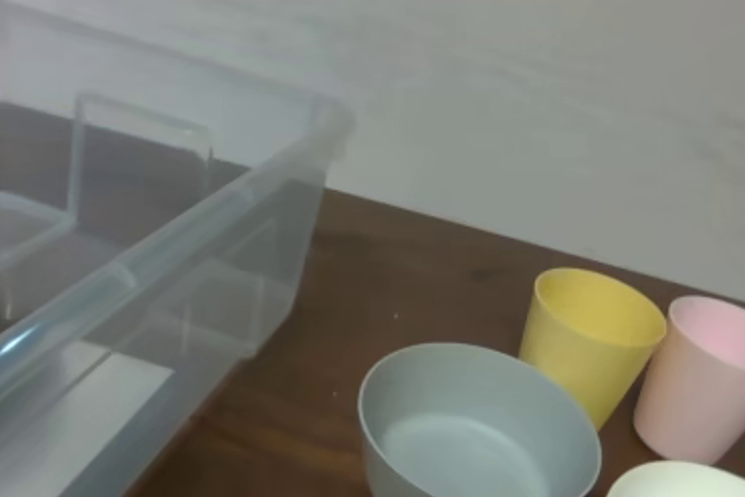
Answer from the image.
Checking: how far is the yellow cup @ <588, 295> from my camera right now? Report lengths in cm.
39.2 cm
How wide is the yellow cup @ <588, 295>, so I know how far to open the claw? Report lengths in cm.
7.1 cm
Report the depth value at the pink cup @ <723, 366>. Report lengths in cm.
34.1 cm
